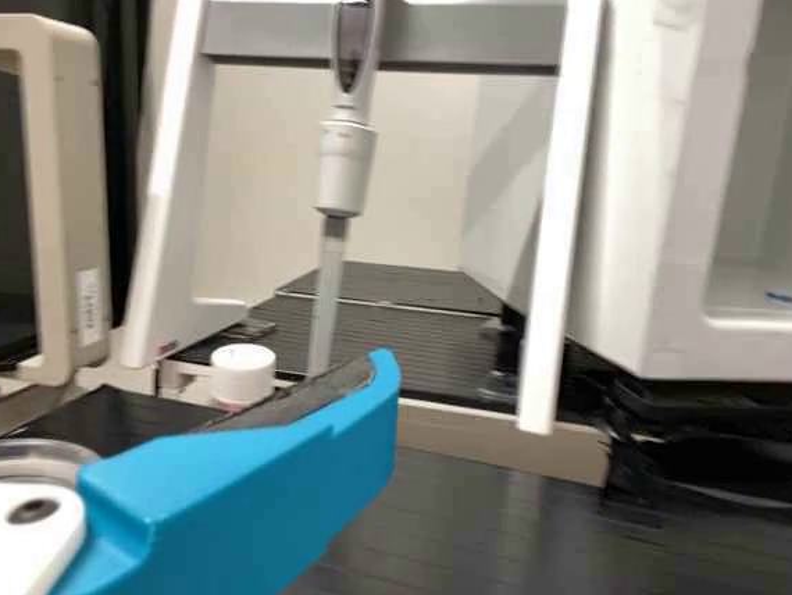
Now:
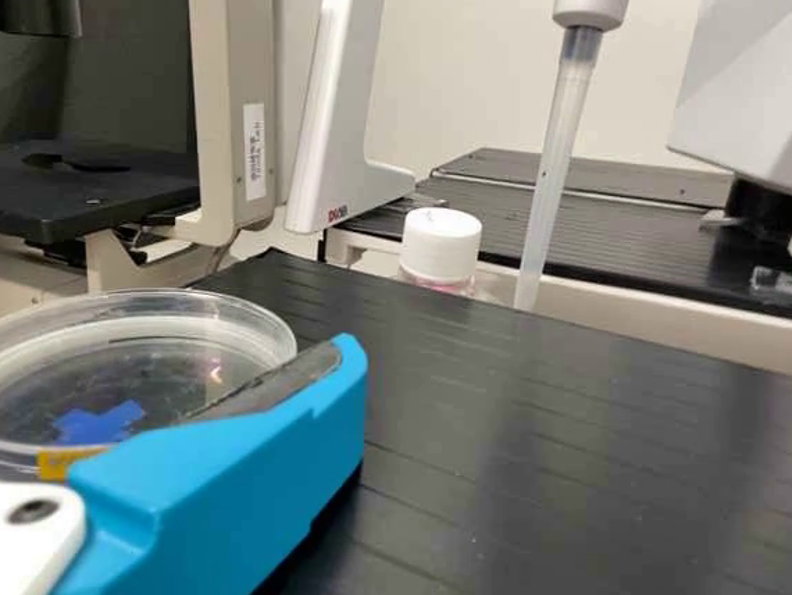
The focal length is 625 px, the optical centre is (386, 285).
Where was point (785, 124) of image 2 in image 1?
[511, 264]
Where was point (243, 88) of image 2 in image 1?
[77, 258]
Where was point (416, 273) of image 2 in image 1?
[223, 399]
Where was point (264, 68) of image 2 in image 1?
[98, 240]
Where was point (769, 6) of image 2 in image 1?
[501, 175]
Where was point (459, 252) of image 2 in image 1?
[257, 380]
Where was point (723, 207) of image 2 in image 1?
[500, 316]
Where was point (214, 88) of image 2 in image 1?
[51, 261]
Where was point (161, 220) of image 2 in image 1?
[5, 367]
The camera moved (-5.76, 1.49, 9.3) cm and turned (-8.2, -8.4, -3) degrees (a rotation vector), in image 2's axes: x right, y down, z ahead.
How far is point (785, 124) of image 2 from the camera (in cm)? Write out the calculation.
Same point in image 1: (511, 264)
Lens distortion: small
With the camera's turn undone = (511, 264) rotated by (8.2, 8.4, 3) degrees = (616, 180)
Disparity in x = 616 - 785 = -169 px
Pixels from centre = 616 - 386 = 230 px
Depth = (focal length * move right - pixels from centre * move ahead) / disparity = (625 * (-5.76) - 230 * 9.3) / (-169) = (-3600 - 2139) / (-169) = -5739 / (-169) = 34.0 cm
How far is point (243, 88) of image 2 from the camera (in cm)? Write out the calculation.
Same point in image 1: (77, 258)
Lens distortion: small
With the camera's turn undone = (77, 258) rotated by (8.2, 8.4, 3) degrees = (184, 158)
Disparity in y = 158 - 88 = 70 px
Pixels from centre = 158 - 285 = -127 px
Depth = (focal length * move down - pixels from centre * move ahead) / disparity = (625 * 1.49 - (-127) * 9.3) / 70 = (931.25 - (-1181.1)) / 70 = 2112.35 / 70 = 30.2 cm
